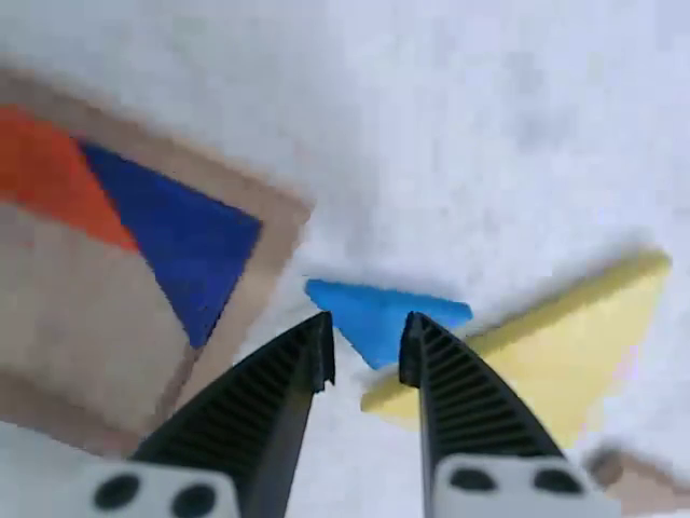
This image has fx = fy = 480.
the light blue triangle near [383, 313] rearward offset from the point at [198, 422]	5.1cm.
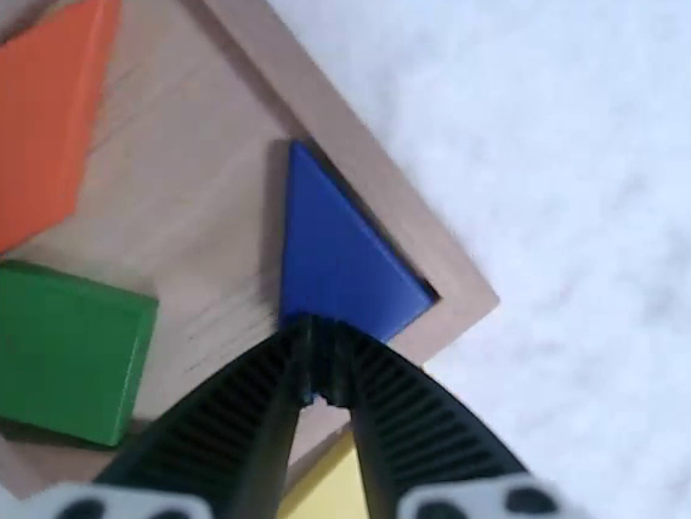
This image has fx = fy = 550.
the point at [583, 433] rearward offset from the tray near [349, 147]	2.1cm.
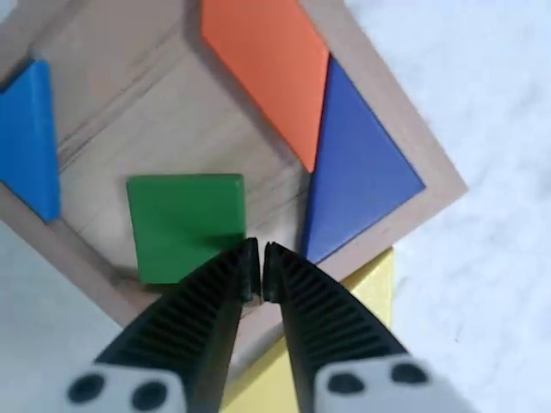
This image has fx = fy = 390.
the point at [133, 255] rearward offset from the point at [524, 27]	2.6cm.
